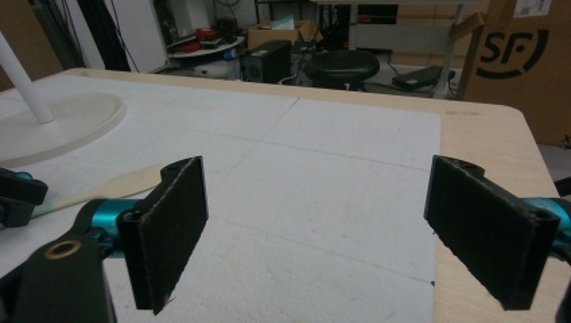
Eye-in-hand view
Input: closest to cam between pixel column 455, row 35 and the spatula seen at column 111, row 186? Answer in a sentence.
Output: Between pixel column 455, row 35 and the spatula seen at column 111, row 186, the one that comes first in depth is the spatula seen at column 111, row 186.
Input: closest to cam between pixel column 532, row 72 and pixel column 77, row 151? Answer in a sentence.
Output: Between pixel column 532, row 72 and pixel column 77, row 151, the one that comes first in depth is pixel column 77, row 151.
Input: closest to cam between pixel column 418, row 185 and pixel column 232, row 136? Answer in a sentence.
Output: Between pixel column 418, row 185 and pixel column 232, row 136, the one that comes first in depth is pixel column 418, row 185.
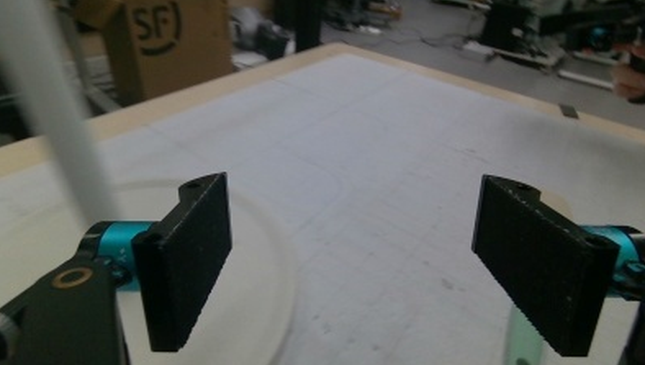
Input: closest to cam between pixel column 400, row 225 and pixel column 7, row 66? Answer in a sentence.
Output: Between pixel column 400, row 225 and pixel column 7, row 66, the one that comes first in depth is pixel column 7, row 66.
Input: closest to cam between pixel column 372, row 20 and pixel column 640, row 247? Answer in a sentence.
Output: Between pixel column 372, row 20 and pixel column 640, row 247, the one that comes first in depth is pixel column 640, row 247.
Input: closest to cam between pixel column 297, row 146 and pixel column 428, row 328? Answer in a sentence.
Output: Between pixel column 297, row 146 and pixel column 428, row 328, the one that comes first in depth is pixel column 428, row 328.
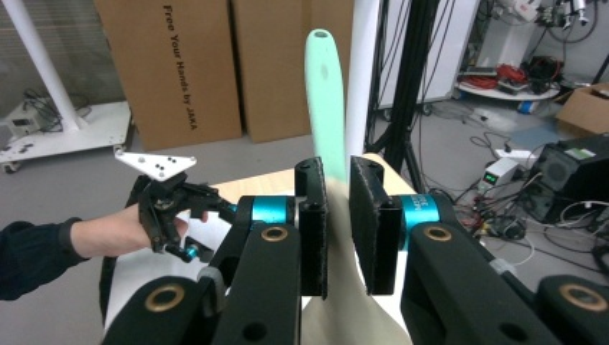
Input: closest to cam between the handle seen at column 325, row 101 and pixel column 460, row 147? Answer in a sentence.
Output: Between the handle seen at column 325, row 101 and pixel column 460, row 147, the one that comes first in depth is the handle seen at column 325, row 101.
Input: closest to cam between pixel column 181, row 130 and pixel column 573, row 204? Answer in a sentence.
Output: Between pixel column 181, row 130 and pixel column 573, row 204, the one that comes first in depth is pixel column 573, row 204.
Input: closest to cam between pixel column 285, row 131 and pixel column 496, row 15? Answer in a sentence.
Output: Between pixel column 285, row 131 and pixel column 496, row 15, the one that comes first in depth is pixel column 285, row 131.
